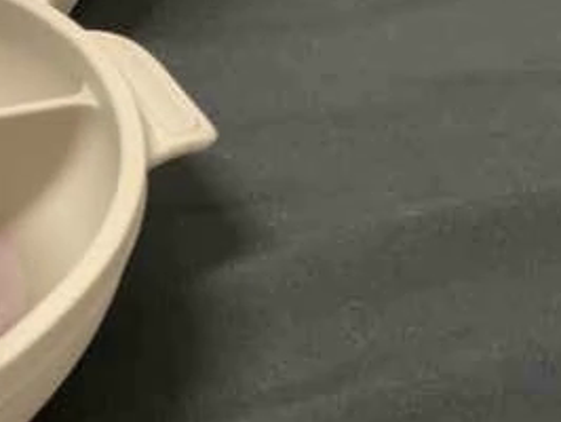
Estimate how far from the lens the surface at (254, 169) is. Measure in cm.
The estimated depth of the surface at (254, 169) from the camera is 24.8 centimetres.
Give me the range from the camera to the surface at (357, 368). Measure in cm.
The surface at (357, 368) appears at a camera distance of 21.1 centimetres.
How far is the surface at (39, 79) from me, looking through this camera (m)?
The surface at (39, 79) appears at a camera distance of 0.170 metres.
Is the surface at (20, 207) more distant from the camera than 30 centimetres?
Nope
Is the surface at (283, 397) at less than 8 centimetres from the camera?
Nope
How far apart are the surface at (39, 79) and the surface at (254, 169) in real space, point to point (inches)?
The surface at (39, 79) and the surface at (254, 169) are 3.5 inches apart.
